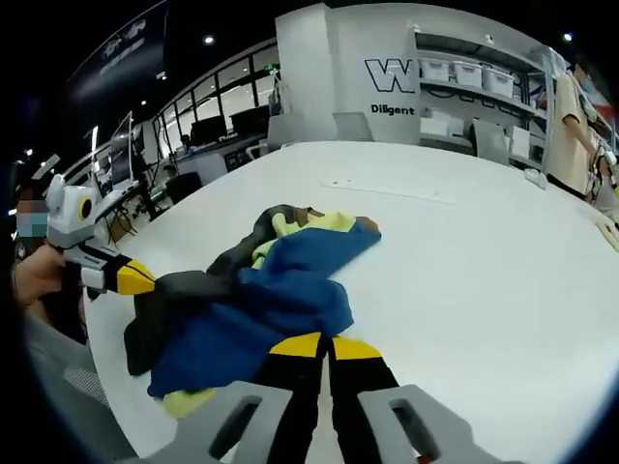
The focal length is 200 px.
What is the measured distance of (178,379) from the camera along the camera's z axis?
4.03 inches

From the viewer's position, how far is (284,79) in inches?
74.69

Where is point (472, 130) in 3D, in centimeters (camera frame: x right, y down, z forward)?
(152.8, -112.4, 140.7)

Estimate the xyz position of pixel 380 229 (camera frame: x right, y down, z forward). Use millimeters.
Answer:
(89, -19, 295)

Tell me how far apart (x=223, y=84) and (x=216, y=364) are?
4661mm

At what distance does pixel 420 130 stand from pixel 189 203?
189.4 centimetres

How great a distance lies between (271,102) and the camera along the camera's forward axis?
207.5 cm

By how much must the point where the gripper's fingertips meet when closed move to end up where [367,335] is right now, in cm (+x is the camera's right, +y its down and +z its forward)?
(3.0, 2.9, 3.9)

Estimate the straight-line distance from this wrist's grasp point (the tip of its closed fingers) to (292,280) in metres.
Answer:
0.054

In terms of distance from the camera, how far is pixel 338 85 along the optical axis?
6.250 feet

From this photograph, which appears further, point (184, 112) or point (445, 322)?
point (184, 112)

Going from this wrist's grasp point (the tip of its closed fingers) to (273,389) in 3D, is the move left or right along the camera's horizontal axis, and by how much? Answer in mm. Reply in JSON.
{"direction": "left", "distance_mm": 28}

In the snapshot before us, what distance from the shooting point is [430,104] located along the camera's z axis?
1.706 metres

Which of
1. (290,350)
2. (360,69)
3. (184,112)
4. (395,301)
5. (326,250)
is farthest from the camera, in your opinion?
(184,112)

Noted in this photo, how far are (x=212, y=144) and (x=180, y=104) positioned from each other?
125.67 inches

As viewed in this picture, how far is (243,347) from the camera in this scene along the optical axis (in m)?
0.135

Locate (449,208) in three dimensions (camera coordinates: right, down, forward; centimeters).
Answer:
(24.1, -6.4, 32.6)

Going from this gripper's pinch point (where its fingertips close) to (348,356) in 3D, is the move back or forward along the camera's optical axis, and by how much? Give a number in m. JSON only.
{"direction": "back", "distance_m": 0.044}

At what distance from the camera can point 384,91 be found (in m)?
1.863

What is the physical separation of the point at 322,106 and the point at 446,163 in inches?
77.74

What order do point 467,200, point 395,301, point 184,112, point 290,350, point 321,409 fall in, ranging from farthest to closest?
point 184,112 → point 467,200 → point 395,301 → point 321,409 → point 290,350

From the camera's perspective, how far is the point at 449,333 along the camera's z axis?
0.496 ft

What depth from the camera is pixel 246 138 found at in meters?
2.023

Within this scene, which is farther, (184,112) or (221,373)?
(184,112)

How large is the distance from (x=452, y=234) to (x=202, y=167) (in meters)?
2.434

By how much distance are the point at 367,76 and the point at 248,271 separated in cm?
267.5

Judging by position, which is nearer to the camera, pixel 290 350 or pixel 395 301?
pixel 290 350
